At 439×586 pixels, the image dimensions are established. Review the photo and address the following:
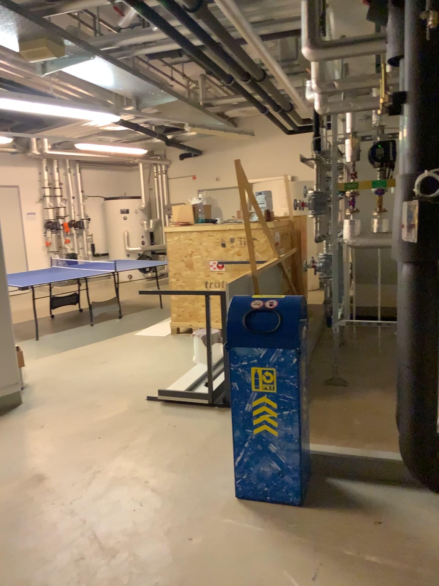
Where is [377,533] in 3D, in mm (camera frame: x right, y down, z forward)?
(748, 1162, 2279)

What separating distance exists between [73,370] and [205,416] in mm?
1748

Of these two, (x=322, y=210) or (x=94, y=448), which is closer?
(x=94, y=448)

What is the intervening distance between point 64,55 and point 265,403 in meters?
3.28

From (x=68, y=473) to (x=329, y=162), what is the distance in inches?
116

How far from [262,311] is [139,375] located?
248 centimetres

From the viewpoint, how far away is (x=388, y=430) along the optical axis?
3.23 m

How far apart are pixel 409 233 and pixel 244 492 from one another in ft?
5.28

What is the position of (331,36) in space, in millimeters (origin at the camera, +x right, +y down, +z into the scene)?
(771, -1702, 3297)

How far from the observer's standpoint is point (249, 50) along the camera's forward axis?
381 centimetres

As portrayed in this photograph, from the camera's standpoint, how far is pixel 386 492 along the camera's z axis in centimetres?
257

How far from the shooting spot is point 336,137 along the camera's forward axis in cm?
373

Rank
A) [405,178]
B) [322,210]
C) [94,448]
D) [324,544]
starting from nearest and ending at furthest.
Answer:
[405,178]
[324,544]
[94,448]
[322,210]

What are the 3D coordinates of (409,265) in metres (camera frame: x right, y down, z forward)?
(0.83, -0.09, 2.10)

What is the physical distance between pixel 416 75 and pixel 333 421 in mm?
2376

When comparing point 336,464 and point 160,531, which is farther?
point 336,464

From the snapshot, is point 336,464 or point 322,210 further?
point 322,210

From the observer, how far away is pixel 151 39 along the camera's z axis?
418 cm

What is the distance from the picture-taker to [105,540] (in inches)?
91.0

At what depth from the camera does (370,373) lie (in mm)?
4320

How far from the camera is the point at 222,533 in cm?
233

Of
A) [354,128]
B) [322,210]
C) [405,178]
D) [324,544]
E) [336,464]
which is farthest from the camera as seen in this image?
[322,210]

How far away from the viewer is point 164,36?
4.12 meters
